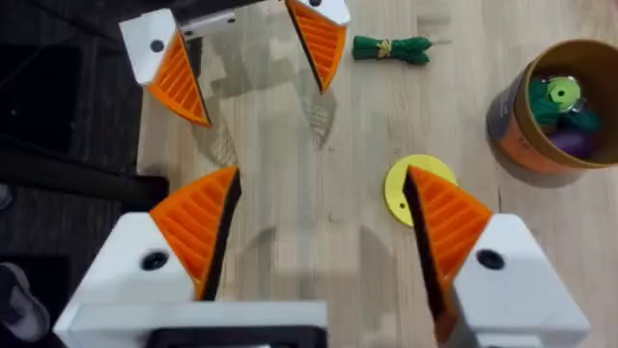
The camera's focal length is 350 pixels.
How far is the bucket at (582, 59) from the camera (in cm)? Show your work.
Real size ≈ 13.8 cm
Edges: (552, 46), (552, 172)
Apparent size = 172 − 46 = 126 px
Distance from the camera = focal length × real size ÷ apparent size = 350 × 13.8 ÷ 126 = 38.3 cm
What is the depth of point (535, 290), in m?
0.11
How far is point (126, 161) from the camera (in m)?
1.26
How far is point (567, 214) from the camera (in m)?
0.44
